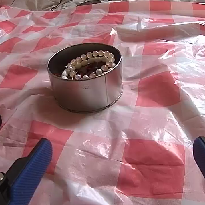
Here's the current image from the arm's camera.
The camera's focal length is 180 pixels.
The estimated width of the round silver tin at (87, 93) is 3.5 in.
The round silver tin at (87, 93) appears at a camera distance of 7.7 in.
